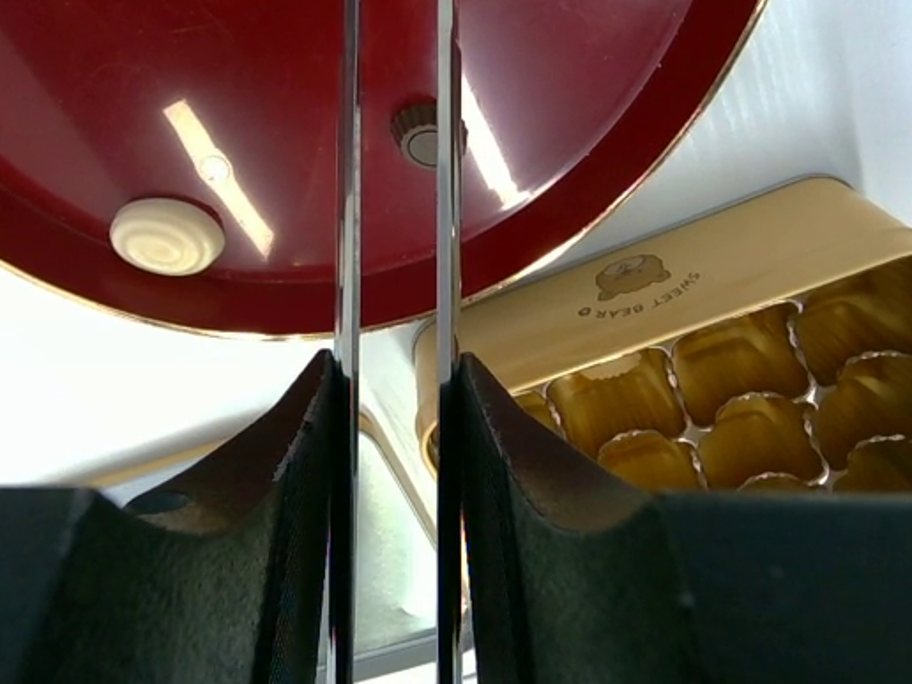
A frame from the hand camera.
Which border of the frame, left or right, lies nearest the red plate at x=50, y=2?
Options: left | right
left
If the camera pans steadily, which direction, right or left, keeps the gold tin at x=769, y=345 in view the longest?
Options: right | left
right
